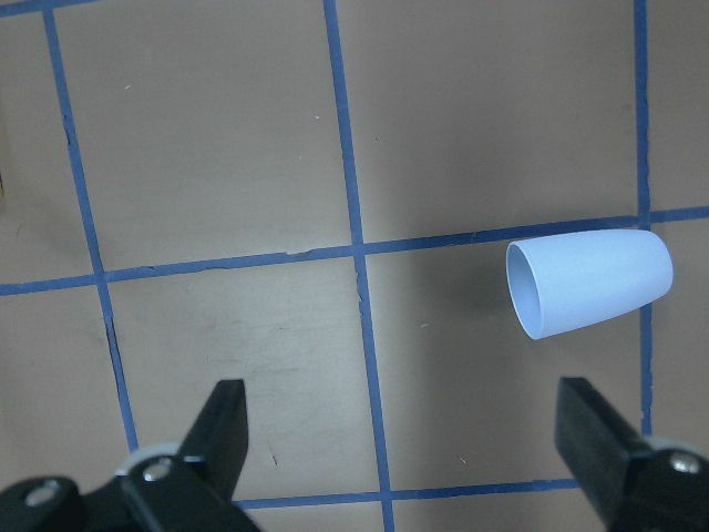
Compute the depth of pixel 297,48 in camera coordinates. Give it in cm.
42.5 cm

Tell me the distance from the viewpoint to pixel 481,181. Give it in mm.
434 mm

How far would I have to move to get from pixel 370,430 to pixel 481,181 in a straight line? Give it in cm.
24.7 cm

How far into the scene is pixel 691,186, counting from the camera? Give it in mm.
423 mm

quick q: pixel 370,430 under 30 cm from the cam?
nope

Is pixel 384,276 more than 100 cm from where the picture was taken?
nope

